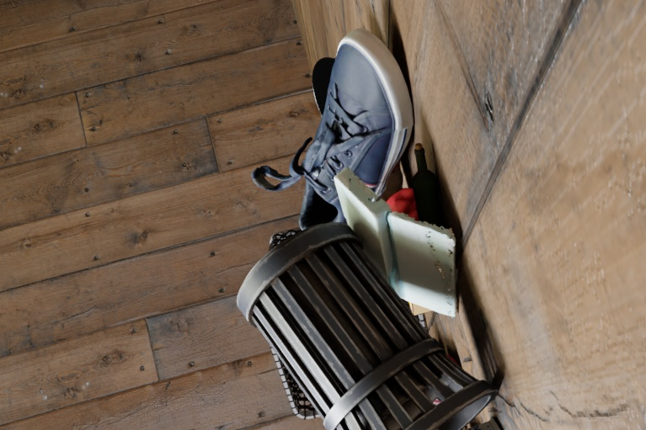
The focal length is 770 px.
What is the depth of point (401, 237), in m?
0.770
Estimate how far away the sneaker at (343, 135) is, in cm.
84.3
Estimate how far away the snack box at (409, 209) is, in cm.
95.3
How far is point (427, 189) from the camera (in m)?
0.743
